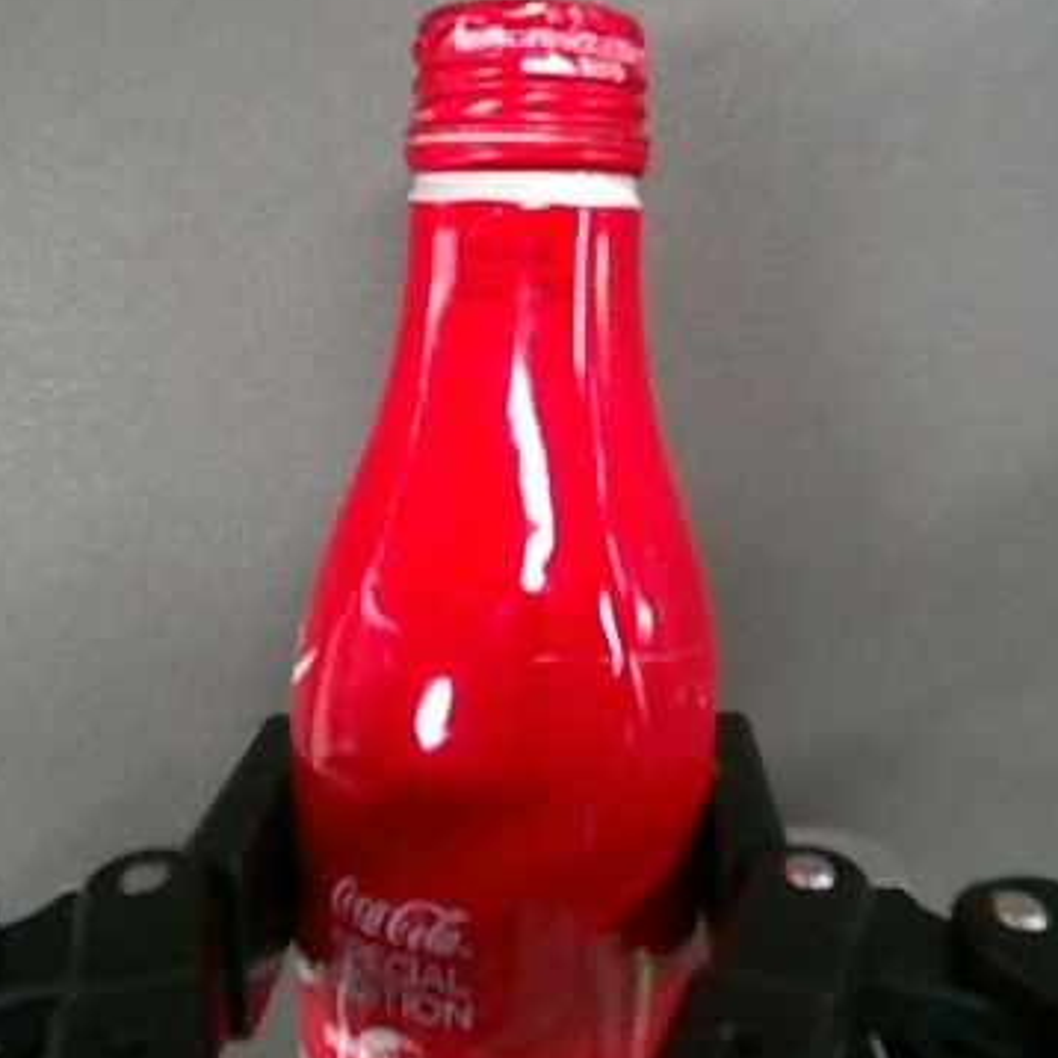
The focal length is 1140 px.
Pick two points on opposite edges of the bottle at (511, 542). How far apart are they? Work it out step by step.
Real size ≈ 4.2 cm
Endpoints: (329, 542), (690, 542)
Apparent size = 690 - 329 = 361 px
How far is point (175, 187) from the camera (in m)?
0.178
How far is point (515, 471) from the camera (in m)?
0.122
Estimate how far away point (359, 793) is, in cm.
12.2
